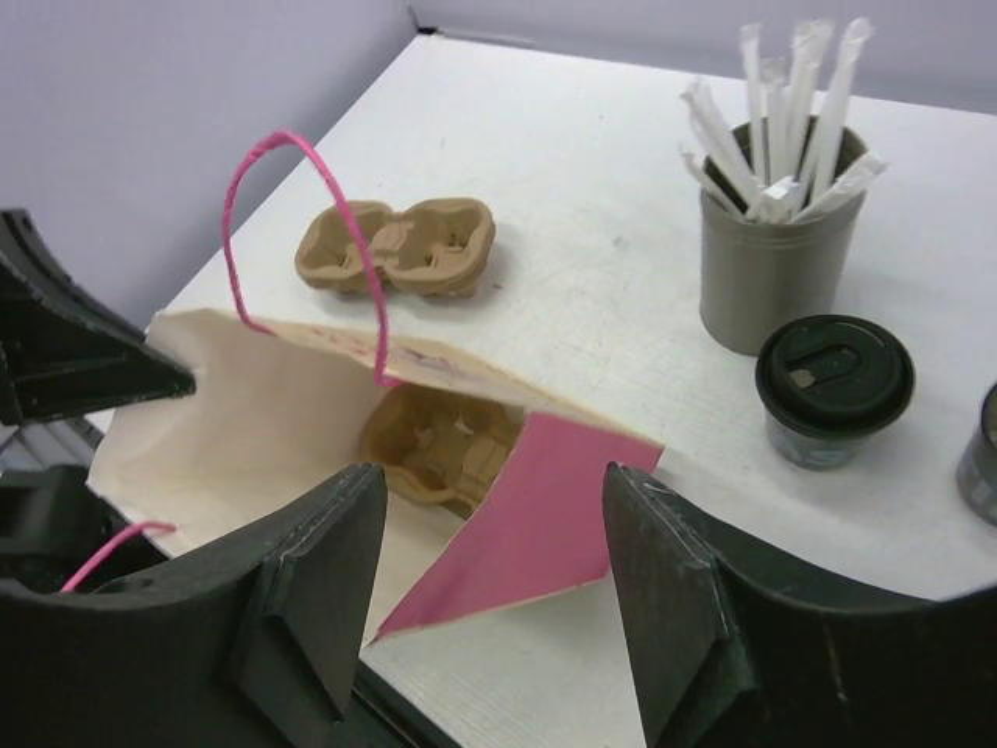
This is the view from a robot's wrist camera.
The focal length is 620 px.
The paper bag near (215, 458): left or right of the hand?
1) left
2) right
1

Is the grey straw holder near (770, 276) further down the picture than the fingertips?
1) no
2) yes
1

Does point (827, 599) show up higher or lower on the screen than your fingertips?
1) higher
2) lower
2

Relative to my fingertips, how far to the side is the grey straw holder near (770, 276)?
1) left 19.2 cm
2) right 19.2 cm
2

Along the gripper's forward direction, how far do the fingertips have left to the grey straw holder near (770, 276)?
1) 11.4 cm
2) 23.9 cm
2

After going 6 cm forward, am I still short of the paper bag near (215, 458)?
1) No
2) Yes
2

